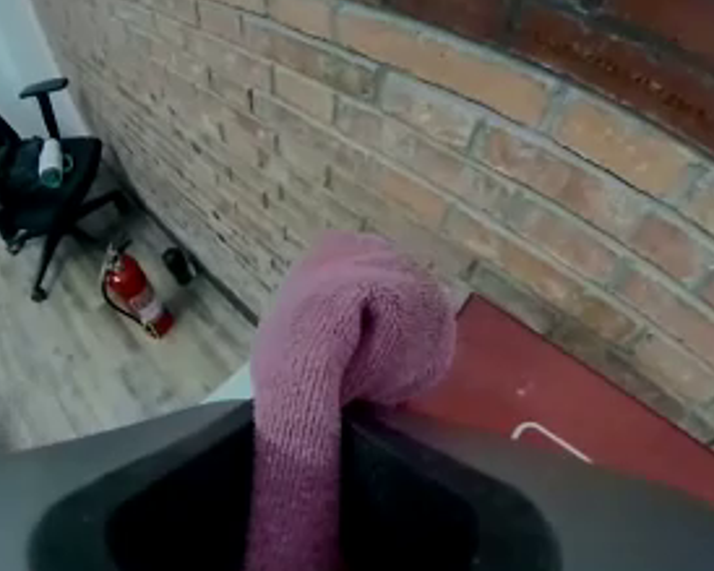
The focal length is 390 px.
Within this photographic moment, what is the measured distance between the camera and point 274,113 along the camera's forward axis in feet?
1.804

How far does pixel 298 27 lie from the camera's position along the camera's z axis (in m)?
0.401

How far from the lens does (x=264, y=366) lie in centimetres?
9.9

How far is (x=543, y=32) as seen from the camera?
0.834 ft

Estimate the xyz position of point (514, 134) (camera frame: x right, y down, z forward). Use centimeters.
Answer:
(14.7, -13.2, 33.4)

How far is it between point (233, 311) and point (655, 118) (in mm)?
1443

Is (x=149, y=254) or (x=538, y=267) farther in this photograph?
(x=149, y=254)

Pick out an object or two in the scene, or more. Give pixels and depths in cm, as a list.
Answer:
- pink cloth (314,457): 9.2 cm
- box (626,431): 13.7 cm

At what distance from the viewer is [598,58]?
0.243 meters

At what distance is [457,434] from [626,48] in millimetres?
291

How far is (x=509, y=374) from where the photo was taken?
0.484ft

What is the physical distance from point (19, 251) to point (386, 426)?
2170 mm

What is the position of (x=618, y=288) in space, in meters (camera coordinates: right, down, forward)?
(0.260, 0.011, 0.368)

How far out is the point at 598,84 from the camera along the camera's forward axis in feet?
0.842

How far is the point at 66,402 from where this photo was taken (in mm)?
1277

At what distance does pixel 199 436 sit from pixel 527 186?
36.9 centimetres

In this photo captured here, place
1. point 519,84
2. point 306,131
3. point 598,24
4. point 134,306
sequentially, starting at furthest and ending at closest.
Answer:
point 134,306 > point 306,131 > point 519,84 > point 598,24
